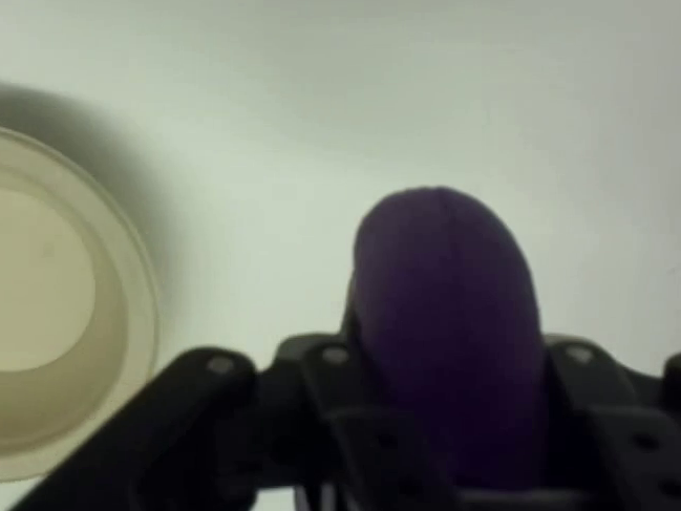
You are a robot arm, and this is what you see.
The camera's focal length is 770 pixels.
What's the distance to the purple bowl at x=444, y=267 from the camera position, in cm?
About 13.9 centimetres from the camera.
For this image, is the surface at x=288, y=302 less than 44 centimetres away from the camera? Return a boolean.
true
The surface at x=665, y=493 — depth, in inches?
The camera is 3.7 inches from the surface at x=665, y=493.
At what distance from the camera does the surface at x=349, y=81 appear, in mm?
308 millimetres, roughly.
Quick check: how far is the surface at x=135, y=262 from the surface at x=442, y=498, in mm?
Approximately 229 millimetres.
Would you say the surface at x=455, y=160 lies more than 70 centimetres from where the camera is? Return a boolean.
false
